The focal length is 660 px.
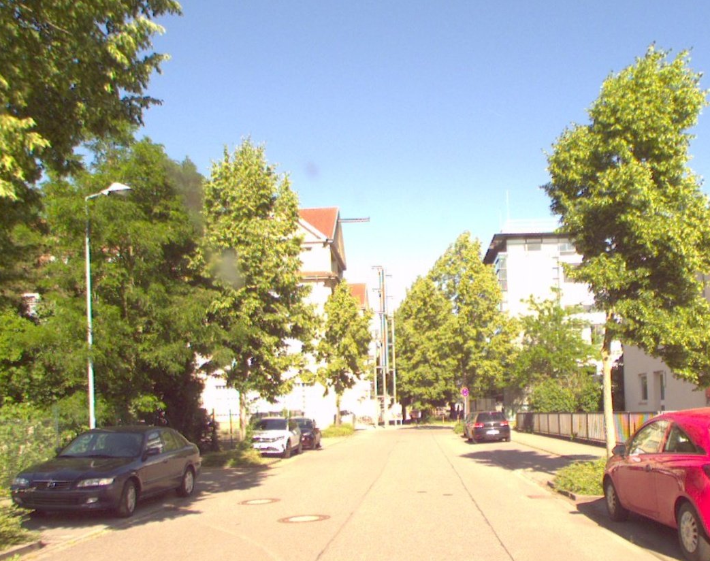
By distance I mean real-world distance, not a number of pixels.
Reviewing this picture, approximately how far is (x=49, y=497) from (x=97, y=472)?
0.81 meters

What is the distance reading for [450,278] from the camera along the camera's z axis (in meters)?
45.3

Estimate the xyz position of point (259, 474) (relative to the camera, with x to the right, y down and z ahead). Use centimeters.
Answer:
(-255, 509, 1737)

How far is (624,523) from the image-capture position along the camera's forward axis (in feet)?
25.6

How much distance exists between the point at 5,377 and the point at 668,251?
17935 mm

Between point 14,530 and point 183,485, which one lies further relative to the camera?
point 183,485

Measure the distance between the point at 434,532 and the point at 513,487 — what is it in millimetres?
4948

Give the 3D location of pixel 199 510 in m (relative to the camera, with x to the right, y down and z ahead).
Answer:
(-2.59, 3.78, 10.81)

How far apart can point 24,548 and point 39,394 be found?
12.7m

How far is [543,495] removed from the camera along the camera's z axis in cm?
1088

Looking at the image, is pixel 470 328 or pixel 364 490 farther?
pixel 470 328

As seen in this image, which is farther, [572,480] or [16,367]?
[16,367]

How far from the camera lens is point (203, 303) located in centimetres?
1872

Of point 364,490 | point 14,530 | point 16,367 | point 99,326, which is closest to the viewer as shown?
point 14,530

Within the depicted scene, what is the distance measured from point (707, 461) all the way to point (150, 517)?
28.1ft

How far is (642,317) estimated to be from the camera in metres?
11.3

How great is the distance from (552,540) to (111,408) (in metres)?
15.0

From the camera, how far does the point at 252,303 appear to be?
20884 mm

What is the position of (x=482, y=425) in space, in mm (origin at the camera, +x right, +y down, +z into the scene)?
(5818, 6410, 28895)

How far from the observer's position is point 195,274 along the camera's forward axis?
24.1m

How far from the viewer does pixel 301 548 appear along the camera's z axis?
23.3 ft

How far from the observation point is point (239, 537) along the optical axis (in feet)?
26.3

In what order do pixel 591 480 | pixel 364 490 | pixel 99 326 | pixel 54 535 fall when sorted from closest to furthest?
pixel 54 535 < pixel 591 480 < pixel 364 490 < pixel 99 326
